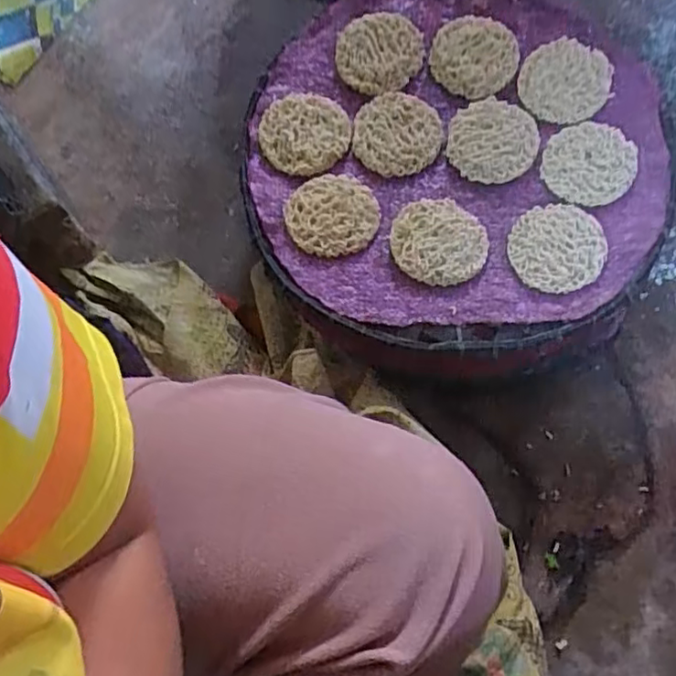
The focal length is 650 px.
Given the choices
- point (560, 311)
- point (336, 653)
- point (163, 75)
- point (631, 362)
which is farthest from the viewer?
point (163, 75)

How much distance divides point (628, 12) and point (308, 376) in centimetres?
49.3

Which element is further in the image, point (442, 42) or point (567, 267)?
point (442, 42)

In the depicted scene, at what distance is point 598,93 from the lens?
54.4cm

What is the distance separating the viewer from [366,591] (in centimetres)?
34.1

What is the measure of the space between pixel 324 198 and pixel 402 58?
142 mm

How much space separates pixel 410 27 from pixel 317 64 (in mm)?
87

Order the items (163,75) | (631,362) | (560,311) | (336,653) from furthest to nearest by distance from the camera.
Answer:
(163,75)
(631,362)
(560,311)
(336,653)

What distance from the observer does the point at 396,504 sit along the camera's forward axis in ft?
1.18

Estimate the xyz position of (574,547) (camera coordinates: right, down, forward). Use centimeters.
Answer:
(19.2, 17.0, 52.3)

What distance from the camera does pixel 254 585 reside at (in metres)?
0.35

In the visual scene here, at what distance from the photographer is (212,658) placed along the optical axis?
35.6 cm

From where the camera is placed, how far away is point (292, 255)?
535mm

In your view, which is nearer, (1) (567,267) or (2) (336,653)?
(2) (336,653)

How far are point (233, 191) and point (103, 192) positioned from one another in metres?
0.13

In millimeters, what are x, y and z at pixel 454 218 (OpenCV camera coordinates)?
(95, -98, 529)

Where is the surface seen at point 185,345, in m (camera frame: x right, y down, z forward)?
(-0.132, 0.006, 0.558)

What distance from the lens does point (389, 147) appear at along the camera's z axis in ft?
1.78

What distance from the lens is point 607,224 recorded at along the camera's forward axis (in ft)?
1.70

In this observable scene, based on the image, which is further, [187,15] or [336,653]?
[187,15]

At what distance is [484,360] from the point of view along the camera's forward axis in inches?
19.86

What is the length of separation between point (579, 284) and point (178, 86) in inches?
17.17

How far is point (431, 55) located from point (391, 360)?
10.67 inches
